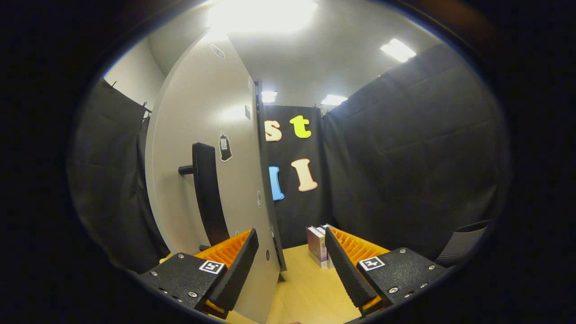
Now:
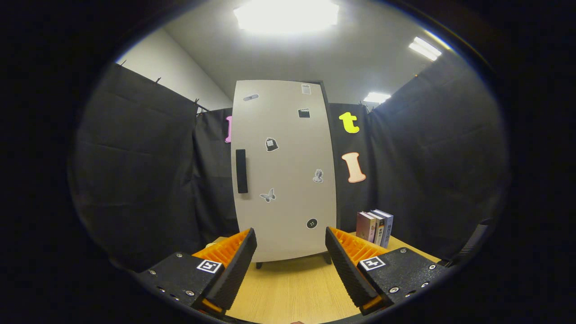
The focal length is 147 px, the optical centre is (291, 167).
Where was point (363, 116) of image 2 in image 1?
[316, 120]
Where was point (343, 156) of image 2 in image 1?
[292, 163]
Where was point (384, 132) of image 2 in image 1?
[337, 136]
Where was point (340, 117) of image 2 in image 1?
[291, 120]
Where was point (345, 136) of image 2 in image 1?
[295, 141]
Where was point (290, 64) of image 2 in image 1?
[247, 64]
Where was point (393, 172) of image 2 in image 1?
[347, 179]
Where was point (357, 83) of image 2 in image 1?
[315, 85]
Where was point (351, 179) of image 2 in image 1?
[301, 187]
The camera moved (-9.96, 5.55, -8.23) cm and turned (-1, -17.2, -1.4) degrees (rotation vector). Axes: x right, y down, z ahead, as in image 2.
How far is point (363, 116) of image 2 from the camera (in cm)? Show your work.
Same point in image 1: (316, 120)
Lens distortion: too large to triangulate
Estimated depth ≈ 137.5 cm
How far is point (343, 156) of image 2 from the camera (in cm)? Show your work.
Same point in image 1: (292, 163)
Lens distortion: small
Corrected for the turn = (292, 163) rotated by (1, 17.2, 1.4) degrees = (338, 161)
Parallax in x = 338 − 343 = -5 px, too small to triangulate
Estimated depth ≈ 126.9 cm
